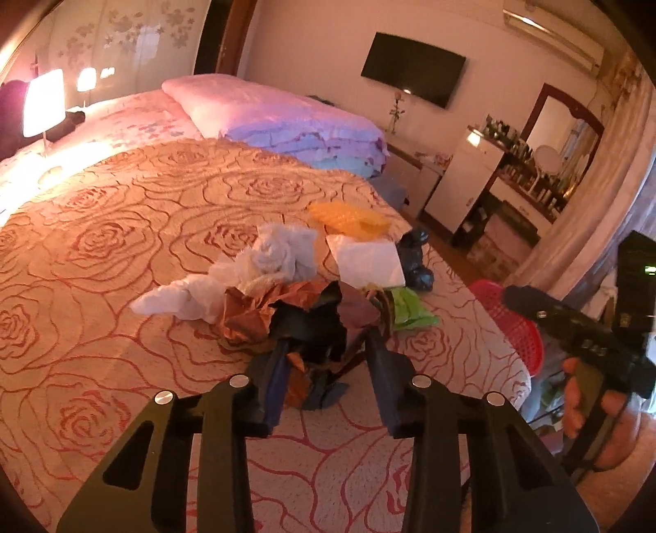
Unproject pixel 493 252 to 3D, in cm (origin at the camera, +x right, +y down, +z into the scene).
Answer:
(110.8, -13.9, 143.4)

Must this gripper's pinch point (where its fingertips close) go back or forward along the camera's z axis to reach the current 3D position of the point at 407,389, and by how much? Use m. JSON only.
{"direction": "back", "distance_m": 0.056}

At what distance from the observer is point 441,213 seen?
1.578 m

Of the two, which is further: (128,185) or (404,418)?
(128,185)

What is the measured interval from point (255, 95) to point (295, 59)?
2426mm

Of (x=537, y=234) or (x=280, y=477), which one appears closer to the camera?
(x=280, y=477)

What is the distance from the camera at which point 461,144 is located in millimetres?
1267

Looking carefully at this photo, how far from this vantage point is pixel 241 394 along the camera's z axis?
70 mm

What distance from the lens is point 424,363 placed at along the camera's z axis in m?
0.194

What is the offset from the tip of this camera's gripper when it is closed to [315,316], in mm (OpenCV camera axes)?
(-5, -15, -18)

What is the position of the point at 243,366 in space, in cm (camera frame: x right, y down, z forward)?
(-5.4, 6.0, 14.9)

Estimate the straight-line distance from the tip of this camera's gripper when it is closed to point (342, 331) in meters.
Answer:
0.023

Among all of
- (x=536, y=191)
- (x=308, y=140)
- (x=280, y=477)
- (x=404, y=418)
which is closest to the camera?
(x=404, y=418)

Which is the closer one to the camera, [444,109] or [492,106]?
[492,106]

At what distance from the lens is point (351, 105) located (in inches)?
84.73

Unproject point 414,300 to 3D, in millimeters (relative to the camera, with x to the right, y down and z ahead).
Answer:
(76, 24, 212)

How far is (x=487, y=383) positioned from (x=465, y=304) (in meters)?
0.103

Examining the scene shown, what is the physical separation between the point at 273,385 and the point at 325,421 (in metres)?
0.085

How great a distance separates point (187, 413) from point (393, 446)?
135mm

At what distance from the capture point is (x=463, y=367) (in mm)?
201

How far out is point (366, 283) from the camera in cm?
22.1

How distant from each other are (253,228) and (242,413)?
0.204 m

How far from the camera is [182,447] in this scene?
0.053m

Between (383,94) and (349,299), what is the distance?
2455mm

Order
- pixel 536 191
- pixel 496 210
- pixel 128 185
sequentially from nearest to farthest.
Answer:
pixel 128 185 → pixel 536 191 → pixel 496 210

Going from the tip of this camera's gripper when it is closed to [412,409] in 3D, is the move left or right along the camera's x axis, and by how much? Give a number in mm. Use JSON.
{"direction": "right", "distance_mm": 26}

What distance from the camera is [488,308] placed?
43.9cm
